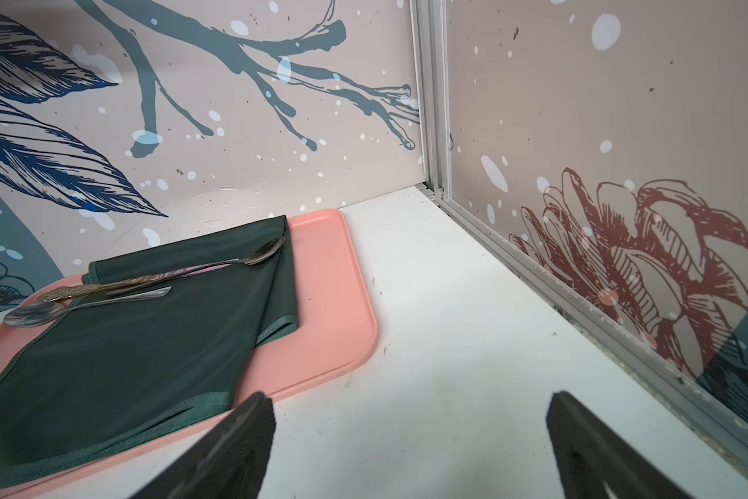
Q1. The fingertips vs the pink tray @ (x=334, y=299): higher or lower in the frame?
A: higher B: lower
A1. B

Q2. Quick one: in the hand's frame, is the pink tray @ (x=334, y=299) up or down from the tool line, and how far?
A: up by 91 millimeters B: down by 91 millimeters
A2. B

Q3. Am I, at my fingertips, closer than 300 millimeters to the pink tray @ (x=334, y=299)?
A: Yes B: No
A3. A

